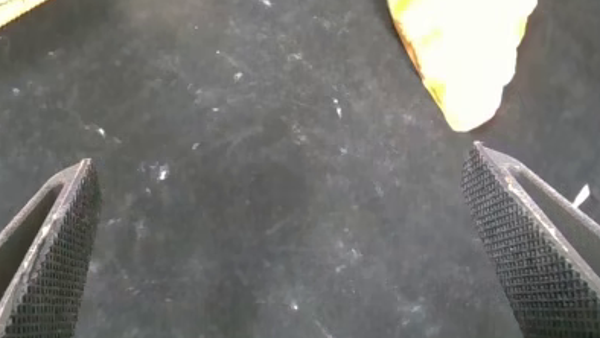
Question: i need the depth for point (142,163)
Reply in plain English.
Answer: About 9.0 inches.

Question: How far off is the croissant near (457,5) from whoever took this picture? Reply in plain English.
Answer: About 10.8 inches from the camera.

Question: depth from camera for point (264,35)
Reply in plain English.
Answer: Its depth is about 10.9 inches.

Question: From the camera, how far is point (233,335)? Reply in plain English.
Answer: It's about 8.4 inches away.

Question: Estimate the real-world distance between the croissant near (457,5) and point (529,265). Reply in plain English.
Answer: It's about 8.2 inches.

